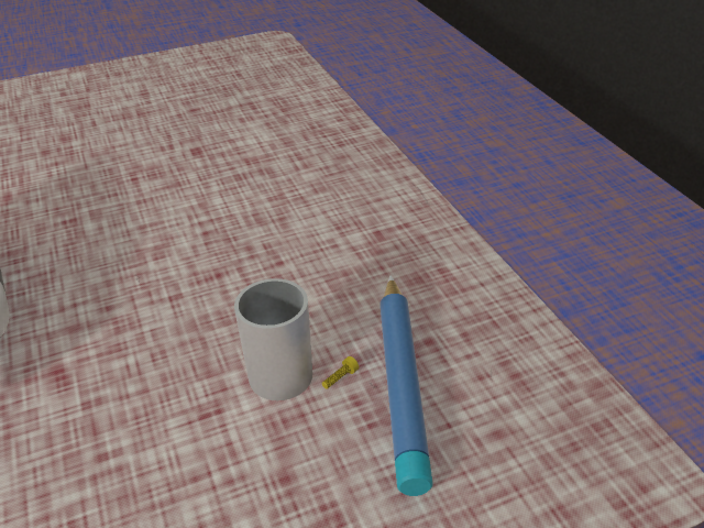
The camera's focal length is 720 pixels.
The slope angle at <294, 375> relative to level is 89 deg.
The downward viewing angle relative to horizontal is 39 deg.
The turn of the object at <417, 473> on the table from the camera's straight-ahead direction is 1 deg.
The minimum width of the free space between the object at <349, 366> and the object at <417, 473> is 1.2 cm.
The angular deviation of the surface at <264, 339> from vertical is 1 deg.
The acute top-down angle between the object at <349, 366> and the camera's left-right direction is 46 deg.
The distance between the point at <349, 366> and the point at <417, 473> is 6.9 cm.
